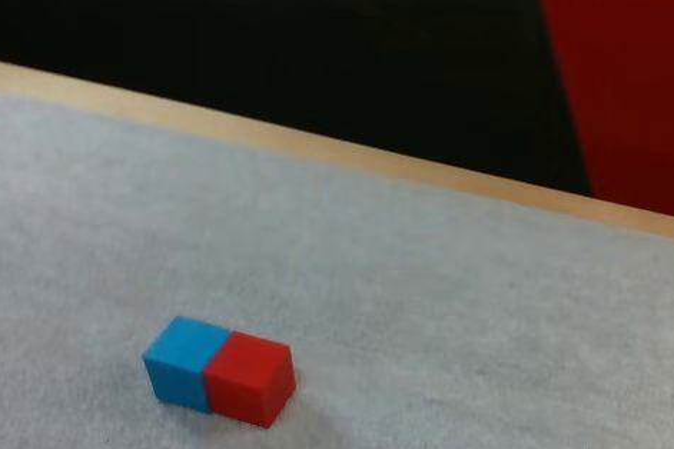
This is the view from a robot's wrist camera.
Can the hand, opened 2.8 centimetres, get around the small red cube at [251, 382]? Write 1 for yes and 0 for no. 0
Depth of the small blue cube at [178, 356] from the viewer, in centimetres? Close to 52.3 centimetres.
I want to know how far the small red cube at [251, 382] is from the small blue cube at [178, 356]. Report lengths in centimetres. ~5.0 centimetres
